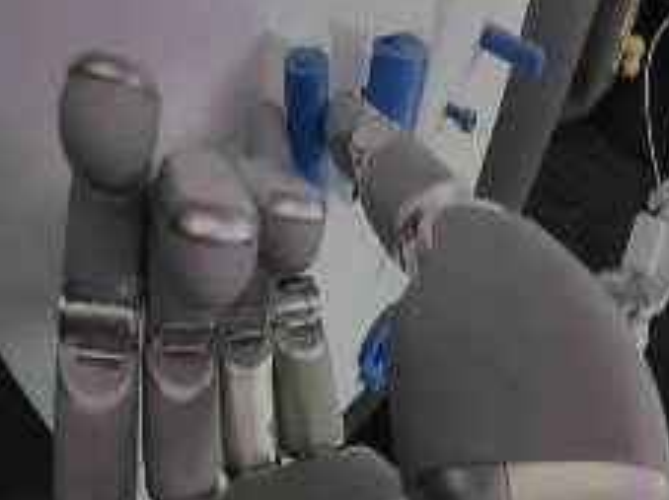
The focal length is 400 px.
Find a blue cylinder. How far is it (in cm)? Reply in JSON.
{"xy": [398, 60], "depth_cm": 15.2}
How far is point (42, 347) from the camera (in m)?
0.115
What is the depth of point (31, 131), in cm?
8.8
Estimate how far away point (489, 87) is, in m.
0.319
